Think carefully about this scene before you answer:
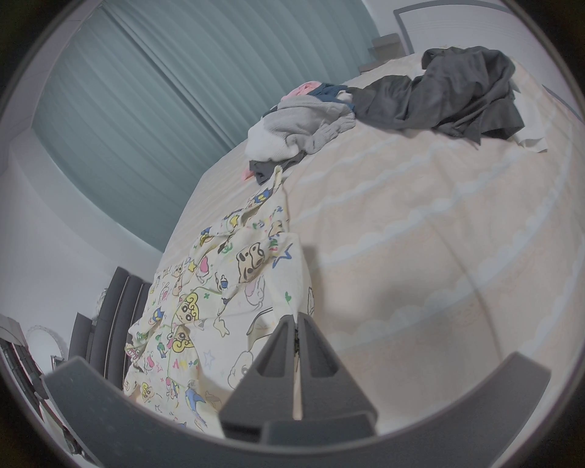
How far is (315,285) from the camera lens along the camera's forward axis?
0.492 ft

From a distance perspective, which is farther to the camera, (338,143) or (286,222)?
(338,143)

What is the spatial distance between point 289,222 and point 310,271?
0.081 m

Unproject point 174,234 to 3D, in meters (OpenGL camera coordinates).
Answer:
(-0.516, 0.002, -0.594)

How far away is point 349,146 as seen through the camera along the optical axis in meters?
0.259

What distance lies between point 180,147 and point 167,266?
1210 millimetres

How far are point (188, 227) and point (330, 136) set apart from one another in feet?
1.736

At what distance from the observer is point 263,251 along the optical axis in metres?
0.166

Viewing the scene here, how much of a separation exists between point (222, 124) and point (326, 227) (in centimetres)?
136.4

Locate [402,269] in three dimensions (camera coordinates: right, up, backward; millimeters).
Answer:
(93, -29, -114)

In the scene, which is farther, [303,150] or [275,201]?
[303,150]

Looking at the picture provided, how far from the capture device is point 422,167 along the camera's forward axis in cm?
15.2

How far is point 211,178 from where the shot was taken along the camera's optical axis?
30.22 inches

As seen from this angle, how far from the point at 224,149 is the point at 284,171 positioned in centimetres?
119.9

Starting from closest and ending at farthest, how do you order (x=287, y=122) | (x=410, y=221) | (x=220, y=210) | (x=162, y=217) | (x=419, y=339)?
(x=419, y=339) < (x=410, y=221) < (x=287, y=122) < (x=220, y=210) < (x=162, y=217)

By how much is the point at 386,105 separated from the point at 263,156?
29.8 centimetres

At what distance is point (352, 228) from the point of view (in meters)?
0.163

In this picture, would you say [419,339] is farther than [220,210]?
No

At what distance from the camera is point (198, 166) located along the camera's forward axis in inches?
49.04

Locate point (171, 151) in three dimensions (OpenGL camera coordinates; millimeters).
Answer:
(-1060, 727, -1070)

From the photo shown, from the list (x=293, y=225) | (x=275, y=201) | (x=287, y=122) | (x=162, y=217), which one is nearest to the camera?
(x=293, y=225)

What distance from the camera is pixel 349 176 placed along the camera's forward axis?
21.2 centimetres

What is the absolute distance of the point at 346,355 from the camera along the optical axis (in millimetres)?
100
